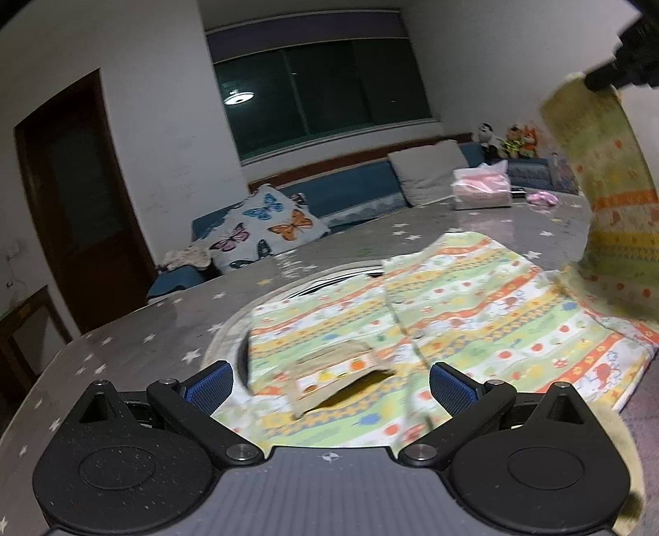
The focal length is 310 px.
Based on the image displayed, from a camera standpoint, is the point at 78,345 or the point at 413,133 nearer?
the point at 78,345

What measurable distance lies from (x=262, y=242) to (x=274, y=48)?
1981 mm

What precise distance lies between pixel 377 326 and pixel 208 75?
6.996 ft

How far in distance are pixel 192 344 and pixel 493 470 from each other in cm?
37.9

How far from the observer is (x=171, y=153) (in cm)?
166.4

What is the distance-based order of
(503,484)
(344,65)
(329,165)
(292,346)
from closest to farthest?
(503,484) → (292,346) → (329,165) → (344,65)

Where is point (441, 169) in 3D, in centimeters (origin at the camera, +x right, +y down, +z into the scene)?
(75.8, -83.1, 191.7)

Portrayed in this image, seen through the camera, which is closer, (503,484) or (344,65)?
(503,484)

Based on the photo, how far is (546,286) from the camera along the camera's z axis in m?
0.245

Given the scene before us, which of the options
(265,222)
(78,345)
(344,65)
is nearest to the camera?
(78,345)

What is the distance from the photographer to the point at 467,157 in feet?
6.811

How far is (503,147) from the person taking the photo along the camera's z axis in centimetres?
199.7

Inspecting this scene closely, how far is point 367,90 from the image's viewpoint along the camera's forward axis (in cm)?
253.3

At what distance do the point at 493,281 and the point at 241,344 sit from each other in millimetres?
287

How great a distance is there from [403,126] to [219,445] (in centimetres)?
305.6

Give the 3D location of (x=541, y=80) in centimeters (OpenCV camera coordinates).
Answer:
(150.0, -149.4, 141.2)

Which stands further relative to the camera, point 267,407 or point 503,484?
point 267,407

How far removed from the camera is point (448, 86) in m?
2.340

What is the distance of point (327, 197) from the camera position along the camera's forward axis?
191.1 centimetres

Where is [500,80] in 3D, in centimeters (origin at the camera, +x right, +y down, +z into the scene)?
(136.0, -168.4, 175.9)

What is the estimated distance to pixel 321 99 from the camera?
245.2 cm

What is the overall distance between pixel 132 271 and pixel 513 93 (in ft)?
10.491

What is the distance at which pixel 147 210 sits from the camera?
5.652 ft
